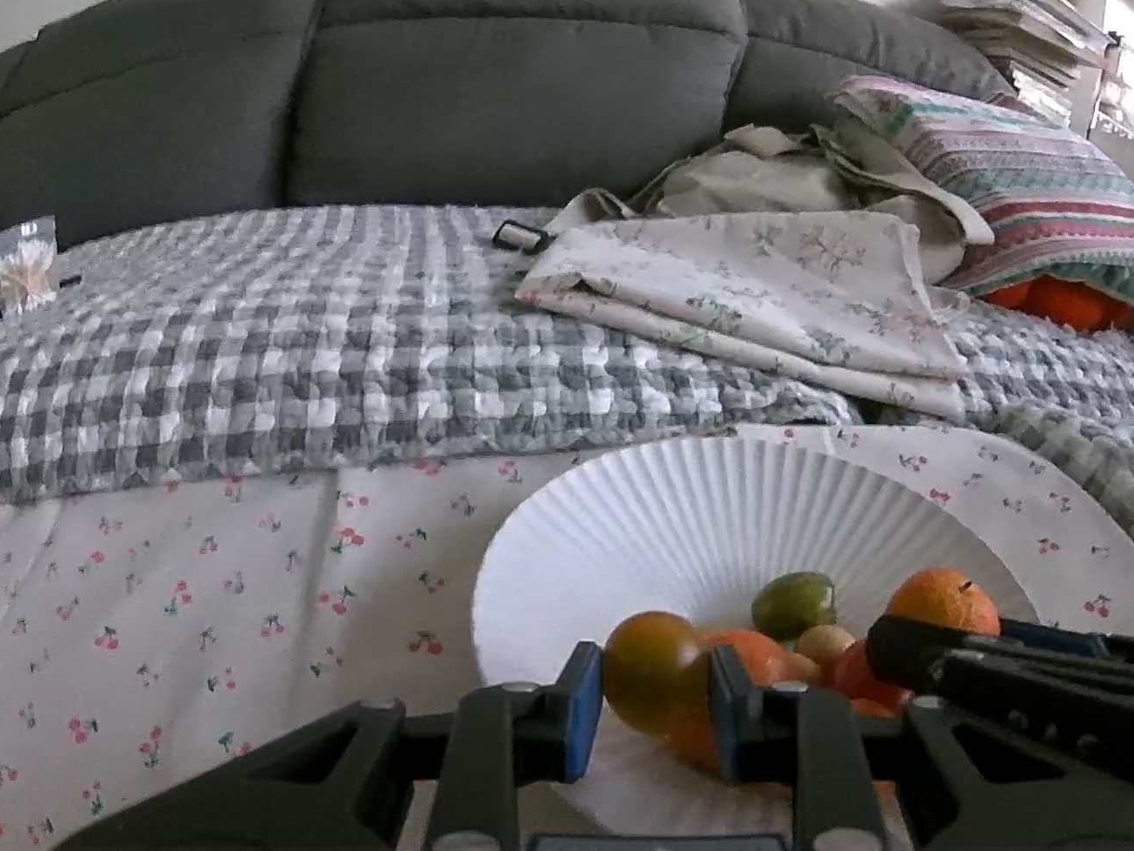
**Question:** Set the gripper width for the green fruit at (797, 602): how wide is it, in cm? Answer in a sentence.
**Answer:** The real width of the green fruit at (797, 602) is roughly 2.3 centimeters.

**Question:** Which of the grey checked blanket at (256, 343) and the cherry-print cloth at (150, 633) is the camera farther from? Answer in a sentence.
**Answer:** Between the grey checked blanket at (256, 343) and the cherry-print cloth at (150, 633), the object deeper in the scene is the grey checked blanket.

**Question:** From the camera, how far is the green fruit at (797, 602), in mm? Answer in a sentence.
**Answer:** Along the camera's viewing axis, the green fruit at (797, 602) is 246 millimeters out.

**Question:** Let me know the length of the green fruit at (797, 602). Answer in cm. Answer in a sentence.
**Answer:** From one end to the other, the green fruit at (797, 602) is roughly 3.5 centimeters.

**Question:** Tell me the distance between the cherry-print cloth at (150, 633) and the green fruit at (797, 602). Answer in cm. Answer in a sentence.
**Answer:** The green fruit at (797, 602) lies at a distance from the cherry-print cloth at (150, 633) of about 27.7 centimeters.

